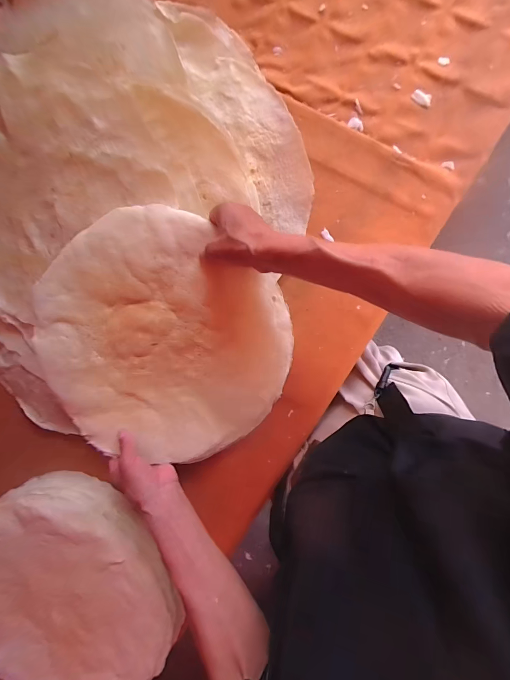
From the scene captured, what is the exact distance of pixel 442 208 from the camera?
410 millimetres

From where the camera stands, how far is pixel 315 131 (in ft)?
1.37

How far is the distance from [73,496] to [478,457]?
521 mm

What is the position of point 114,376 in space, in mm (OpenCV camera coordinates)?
(-209, 55, 457)

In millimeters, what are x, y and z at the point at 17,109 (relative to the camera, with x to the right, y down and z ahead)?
(-330, -320, 429)

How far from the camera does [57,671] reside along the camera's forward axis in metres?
0.51

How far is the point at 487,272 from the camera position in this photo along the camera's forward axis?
0.741 ft

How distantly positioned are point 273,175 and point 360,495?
0.40 meters

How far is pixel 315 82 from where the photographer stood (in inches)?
16.53

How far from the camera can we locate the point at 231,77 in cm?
41.2

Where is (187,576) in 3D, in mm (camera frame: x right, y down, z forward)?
(-80, 283, 366)

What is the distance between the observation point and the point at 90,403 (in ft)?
1.56

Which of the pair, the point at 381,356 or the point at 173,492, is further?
the point at 381,356

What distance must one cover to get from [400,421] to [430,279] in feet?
0.54

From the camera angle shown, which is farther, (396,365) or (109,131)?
(396,365)

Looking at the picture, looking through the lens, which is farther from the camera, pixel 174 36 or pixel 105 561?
pixel 105 561

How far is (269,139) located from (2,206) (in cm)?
41.5

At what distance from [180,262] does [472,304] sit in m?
0.33

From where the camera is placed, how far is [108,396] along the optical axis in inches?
18.63

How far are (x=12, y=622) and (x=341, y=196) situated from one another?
867 millimetres

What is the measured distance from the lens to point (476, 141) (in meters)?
0.40
